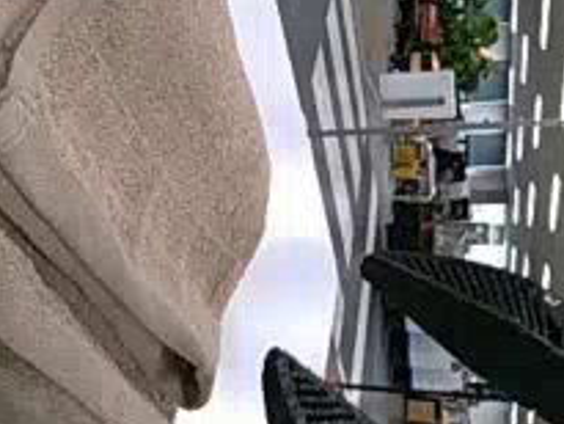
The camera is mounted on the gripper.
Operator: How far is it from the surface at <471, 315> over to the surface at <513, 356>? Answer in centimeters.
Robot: approx. 1.5 centimetres
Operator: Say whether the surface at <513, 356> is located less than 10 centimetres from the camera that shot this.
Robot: no
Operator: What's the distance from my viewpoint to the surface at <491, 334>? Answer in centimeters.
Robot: approx. 18.9 centimetres
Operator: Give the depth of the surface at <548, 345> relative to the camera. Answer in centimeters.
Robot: approx. 18.3 centimetres
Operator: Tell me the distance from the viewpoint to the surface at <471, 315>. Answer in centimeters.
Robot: approx. 19.1 centimetres
